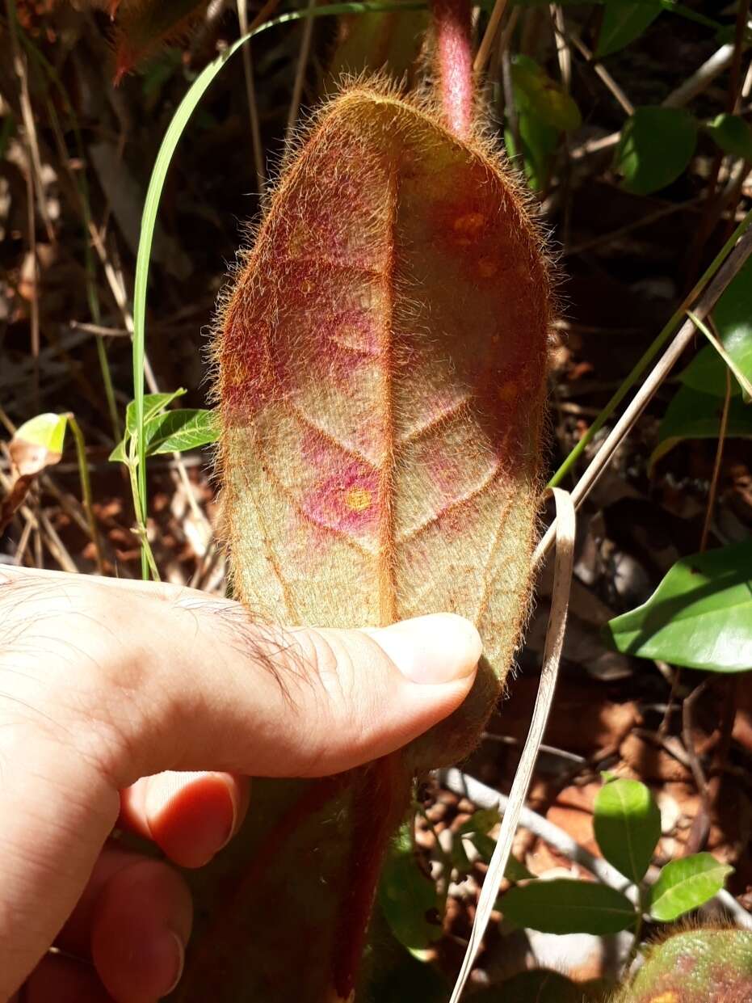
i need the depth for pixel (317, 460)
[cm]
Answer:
It's roughly 23 centimetres from the lens.
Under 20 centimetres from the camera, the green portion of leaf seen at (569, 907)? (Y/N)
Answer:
N.
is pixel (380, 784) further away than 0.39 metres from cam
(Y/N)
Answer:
N.
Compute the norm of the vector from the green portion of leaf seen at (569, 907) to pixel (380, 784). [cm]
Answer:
About 5 centimetres.
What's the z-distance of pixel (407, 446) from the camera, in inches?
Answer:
Looks like 9 inches.
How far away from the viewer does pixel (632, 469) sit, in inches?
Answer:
It's 14 inches away.
